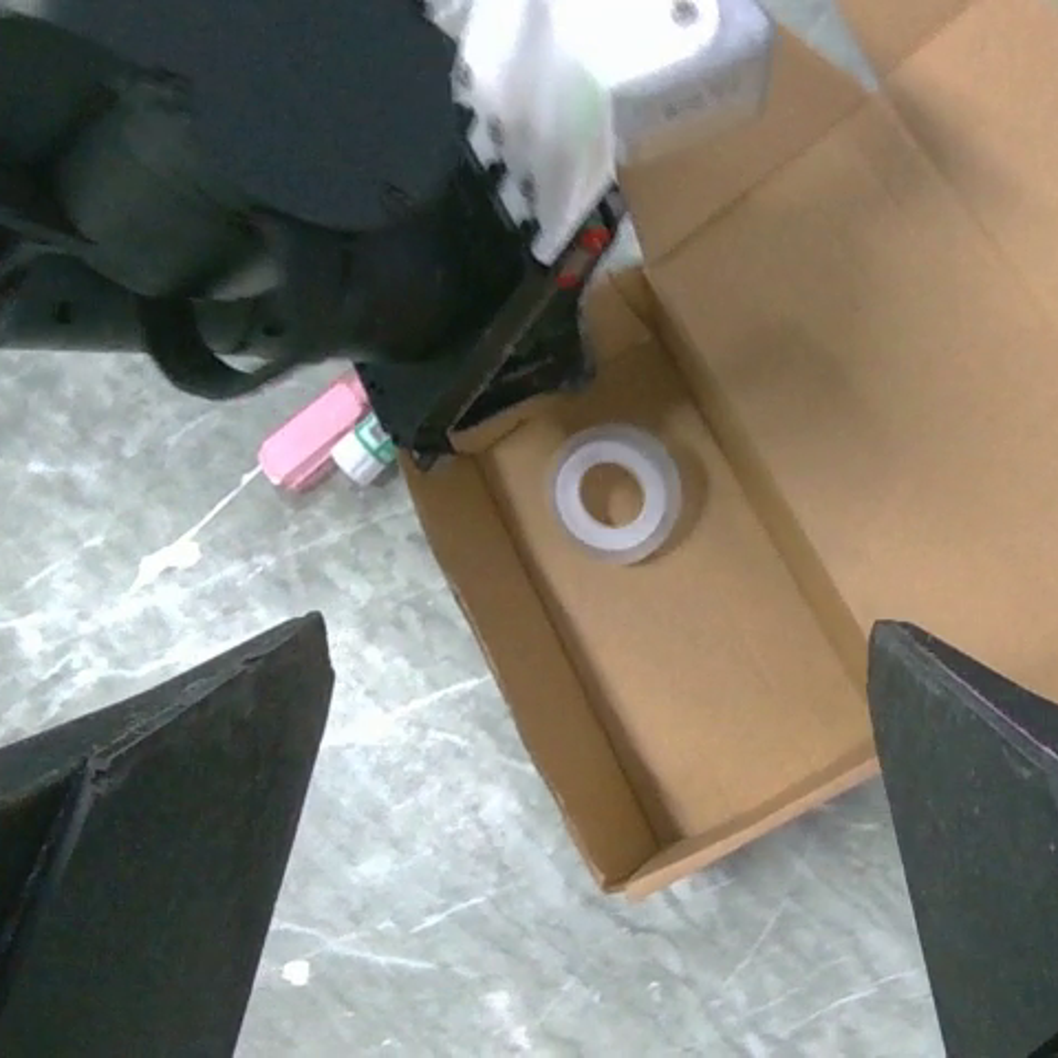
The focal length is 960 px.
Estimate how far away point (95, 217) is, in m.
0.156
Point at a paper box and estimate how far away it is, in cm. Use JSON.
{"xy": [1012, 408], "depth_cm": 26.9}
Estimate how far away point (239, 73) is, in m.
0.136
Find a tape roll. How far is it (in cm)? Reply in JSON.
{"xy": [609, 446], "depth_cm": 34.2}
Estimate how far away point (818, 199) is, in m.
0.302
